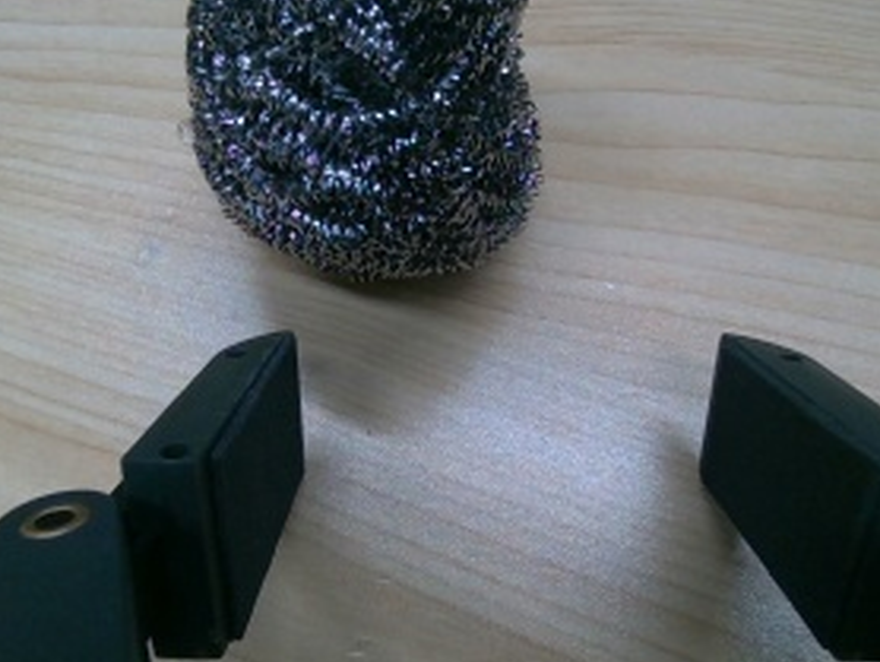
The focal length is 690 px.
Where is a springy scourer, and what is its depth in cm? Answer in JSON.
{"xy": [368, 115], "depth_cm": 8.9}
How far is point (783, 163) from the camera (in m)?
0.14
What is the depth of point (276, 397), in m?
0.08
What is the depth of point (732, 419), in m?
0.09
